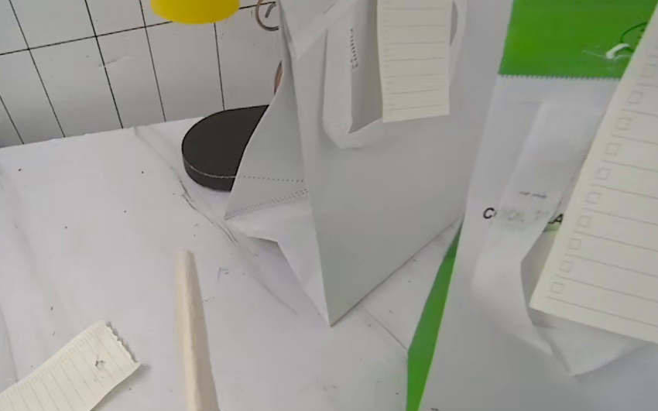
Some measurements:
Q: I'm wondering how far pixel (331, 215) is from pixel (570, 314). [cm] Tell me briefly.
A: From pixel (570, 314) to pixel (331, 215) it is 16.8 centimeters.
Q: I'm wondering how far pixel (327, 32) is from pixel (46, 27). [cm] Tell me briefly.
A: From pixel (46, 27) to pixel (327, 32) it is 40.8 centimeters.
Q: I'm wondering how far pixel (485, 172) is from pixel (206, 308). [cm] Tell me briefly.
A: From pixel (206, 308) to pixel (485, 172) it is 26.7 centimeters.
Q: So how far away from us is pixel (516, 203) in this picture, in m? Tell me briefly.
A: Along the camera's viewing axis, pixel (516, 203) is 0.283 meters out.
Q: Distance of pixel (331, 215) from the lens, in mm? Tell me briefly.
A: Seen from the camera, pixel (331, 215) lies at a depth of 396 millimeters.
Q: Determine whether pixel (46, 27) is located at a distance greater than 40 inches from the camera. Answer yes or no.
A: No
